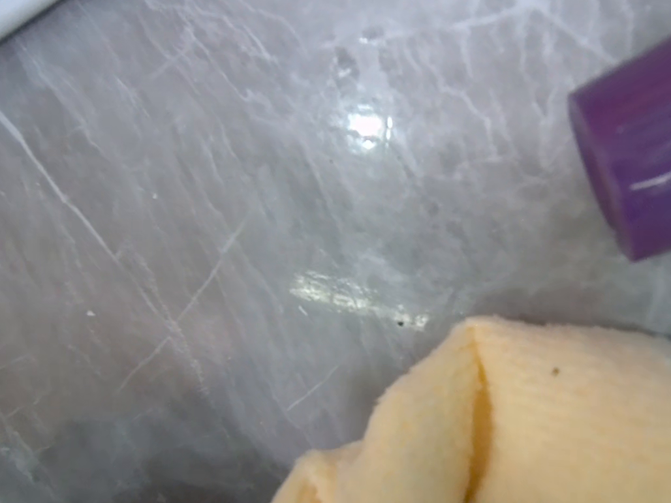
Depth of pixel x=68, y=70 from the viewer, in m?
0.153 m.

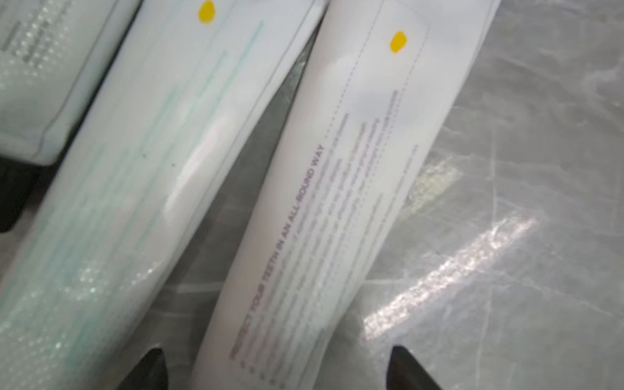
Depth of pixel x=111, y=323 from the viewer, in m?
0.088 m.

